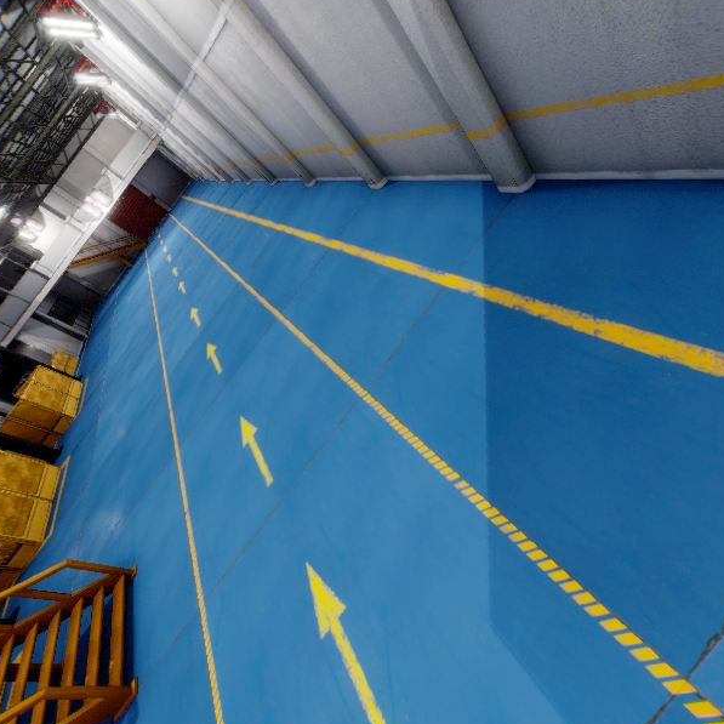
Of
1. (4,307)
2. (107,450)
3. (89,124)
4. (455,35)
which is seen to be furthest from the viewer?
(89,124)

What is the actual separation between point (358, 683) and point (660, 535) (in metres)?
2.93

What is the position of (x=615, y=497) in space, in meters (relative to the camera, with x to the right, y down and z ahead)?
(1.98, 1.06, 3.12)

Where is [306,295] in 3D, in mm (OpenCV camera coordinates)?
(-1231, -1468, 8411)

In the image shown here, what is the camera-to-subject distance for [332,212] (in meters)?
9.69

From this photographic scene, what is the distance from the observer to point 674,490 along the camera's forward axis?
2.91 m

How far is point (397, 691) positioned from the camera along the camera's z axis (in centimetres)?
347

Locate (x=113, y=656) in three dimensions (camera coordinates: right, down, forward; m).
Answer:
(-3.97, 4.68, 6.19)

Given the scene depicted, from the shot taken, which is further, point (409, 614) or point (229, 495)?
point (229, 495)

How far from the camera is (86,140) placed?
3229cm

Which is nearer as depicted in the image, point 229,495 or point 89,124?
point 229,495

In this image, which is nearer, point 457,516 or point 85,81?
point 457,516

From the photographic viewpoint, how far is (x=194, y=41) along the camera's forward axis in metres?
8.68

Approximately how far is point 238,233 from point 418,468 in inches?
531

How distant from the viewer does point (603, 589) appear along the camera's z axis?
290cm

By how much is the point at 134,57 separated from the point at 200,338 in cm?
1037

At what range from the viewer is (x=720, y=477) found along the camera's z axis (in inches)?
110

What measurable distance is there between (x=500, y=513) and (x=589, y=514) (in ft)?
2.39

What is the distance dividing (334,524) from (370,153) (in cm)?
706

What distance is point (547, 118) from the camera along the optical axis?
441cm

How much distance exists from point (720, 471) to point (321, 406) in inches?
180

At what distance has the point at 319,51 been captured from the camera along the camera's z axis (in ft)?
19.7

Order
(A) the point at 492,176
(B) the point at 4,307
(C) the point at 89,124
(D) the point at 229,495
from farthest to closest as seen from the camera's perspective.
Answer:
(C) the point at 89,124, (B) the point at 4,307, (D) the point at 229,495, (A) the point at 492,176
